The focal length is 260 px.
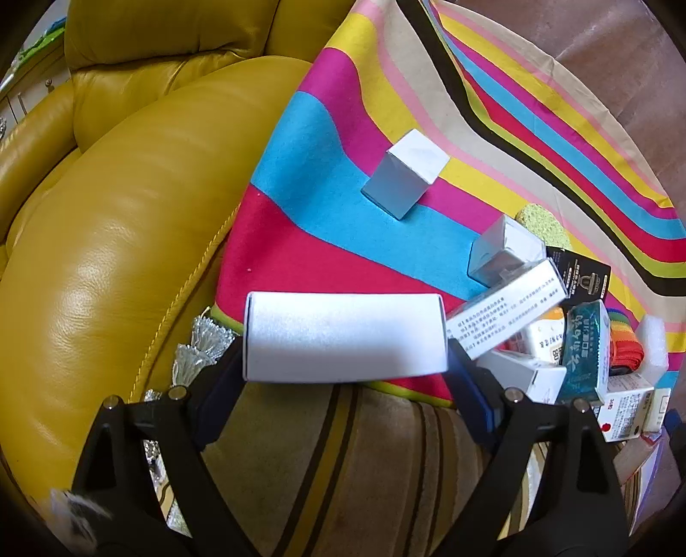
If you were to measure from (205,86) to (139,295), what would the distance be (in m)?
0.192

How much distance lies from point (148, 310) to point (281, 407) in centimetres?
8.3

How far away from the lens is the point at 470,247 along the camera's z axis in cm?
18.1

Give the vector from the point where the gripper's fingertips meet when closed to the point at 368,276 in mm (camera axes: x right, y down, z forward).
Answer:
(13, -30, 24)

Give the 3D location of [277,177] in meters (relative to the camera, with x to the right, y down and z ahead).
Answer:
(-0.038, -0.050, 0.135)

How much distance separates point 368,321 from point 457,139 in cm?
23.6

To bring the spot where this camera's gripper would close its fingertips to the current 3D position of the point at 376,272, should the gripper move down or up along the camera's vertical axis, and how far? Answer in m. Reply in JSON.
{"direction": "up", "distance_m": 0.032}

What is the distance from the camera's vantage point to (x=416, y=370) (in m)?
0.096

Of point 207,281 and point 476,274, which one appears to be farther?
point 476,274

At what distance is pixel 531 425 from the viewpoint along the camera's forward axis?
0.173 feet

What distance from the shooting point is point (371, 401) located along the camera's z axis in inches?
4.72

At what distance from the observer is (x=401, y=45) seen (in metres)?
0.172

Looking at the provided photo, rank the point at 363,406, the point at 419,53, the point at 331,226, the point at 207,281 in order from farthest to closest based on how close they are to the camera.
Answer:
the point at 419,53, the point at 331,226, the point at 207,281, the point at 363,406

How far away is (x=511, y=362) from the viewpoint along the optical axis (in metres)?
0.110

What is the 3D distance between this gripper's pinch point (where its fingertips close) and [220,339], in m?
0.072

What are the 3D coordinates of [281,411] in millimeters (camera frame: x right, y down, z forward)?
(-30, 67, 107)

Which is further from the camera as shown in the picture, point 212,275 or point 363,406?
point 212,275

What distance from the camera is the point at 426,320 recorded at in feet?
0.345

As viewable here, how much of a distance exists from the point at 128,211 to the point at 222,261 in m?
0.067

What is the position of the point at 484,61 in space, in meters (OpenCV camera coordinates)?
(0.251, -0.376, 0.317)

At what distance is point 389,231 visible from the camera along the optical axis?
0.563ft

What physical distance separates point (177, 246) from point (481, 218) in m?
0.222

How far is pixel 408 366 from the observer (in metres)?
0.097

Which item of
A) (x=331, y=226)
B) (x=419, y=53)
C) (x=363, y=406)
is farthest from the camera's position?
(x=419, y=53)

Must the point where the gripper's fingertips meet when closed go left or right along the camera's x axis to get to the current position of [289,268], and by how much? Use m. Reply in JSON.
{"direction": "left", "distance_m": 0.031}

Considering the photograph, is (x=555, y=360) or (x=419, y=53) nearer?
(x=555, y=360)

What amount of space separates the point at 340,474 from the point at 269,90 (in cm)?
27.5
